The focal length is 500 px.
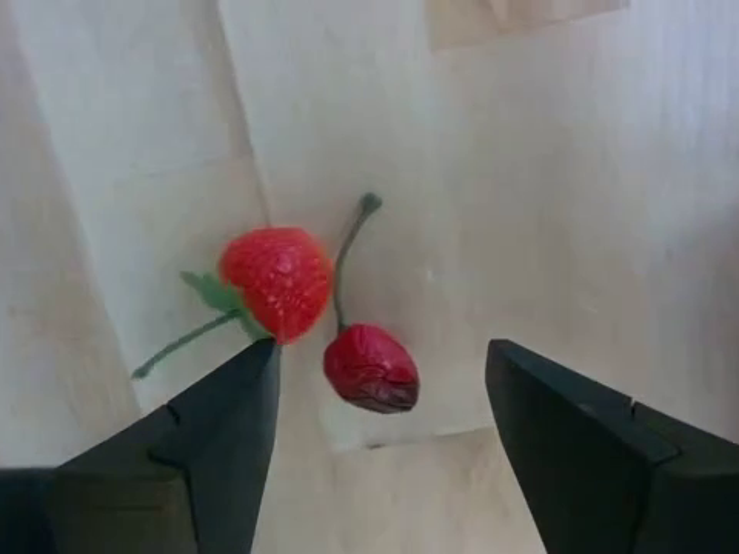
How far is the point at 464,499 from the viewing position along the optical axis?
13.5 centimetres

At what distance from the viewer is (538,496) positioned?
8.8 centimetres

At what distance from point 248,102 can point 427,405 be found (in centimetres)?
8.5

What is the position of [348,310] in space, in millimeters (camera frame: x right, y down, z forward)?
(-5, 8, 123)

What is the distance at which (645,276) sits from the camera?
122 millimetres

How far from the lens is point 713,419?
13.0 cm

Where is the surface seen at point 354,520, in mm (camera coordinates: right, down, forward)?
(-4, 66, 136)

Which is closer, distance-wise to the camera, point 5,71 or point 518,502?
point 5,71

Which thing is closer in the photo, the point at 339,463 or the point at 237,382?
the point at 237,382

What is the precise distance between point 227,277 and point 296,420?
45 millimetres

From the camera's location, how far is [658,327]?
0.125m

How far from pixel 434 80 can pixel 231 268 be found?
2.40 inches

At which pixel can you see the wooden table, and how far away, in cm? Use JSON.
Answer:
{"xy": [599, 183], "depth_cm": 11.7}

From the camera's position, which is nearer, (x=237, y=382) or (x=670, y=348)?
(x=237, y=382)

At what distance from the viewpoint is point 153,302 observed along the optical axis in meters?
0.122

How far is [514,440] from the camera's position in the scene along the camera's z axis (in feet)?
0.312

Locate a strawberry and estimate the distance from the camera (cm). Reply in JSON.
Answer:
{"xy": [277, 283], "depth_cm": 10.5}

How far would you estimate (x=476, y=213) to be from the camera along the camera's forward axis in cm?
11.8

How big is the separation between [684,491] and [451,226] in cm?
7.3
